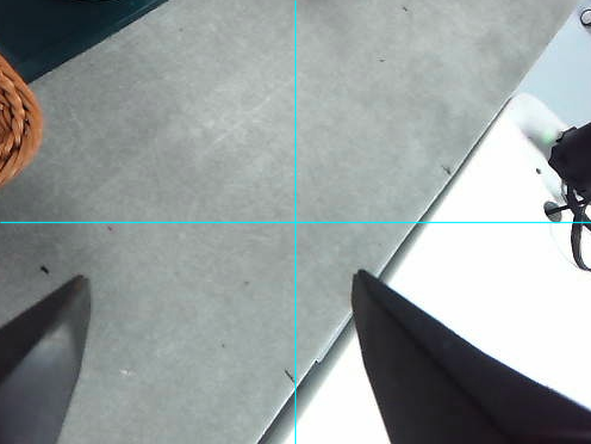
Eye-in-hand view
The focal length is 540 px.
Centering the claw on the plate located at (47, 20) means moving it 118 mm left and 30 mm up.
